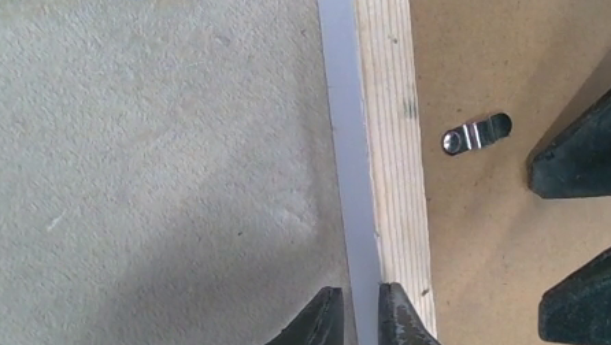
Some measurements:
Question: Give the depth of the small metal clip at <474, 136> relative to the camera. Reply in plain English.
Answer: Roughly 0.165 m from the viewpoint.

Question: Let me check the distance from the surface at <8, 69> to the small metal clip at <474, 136>. Reply in plain English.
Answer: It's about 0.115 m.

Question: How much deeper does the surface at <450, 247> sit in the image than the surface at <8, 69>? Reply in plain English.
Answer: Roughly 0.032 m farther from the camera.

Question: So how far away from us is the surface at <277, 312> in this picture? Reply in plain English.
Answer: Close to 0.160 m.

Question: In the actual world, the surface at <307, 196> is how far from the surface at <277, 312>? Reply in plain English.
Answer: It's about 0.032 m.

Question: Is the surface at <225, 118> more remote from the camera than the surface at <599, 290>?
Answer: Yes.

Question: So how far away from us is the surface at <233, 299> in this picture? Reply in plain English.
Answer: 0.155 m from the camera.

Question: depth from camera for the surface at <307, 196>
Reply in plain English.
Answer: Somewhere near 0.159 m.

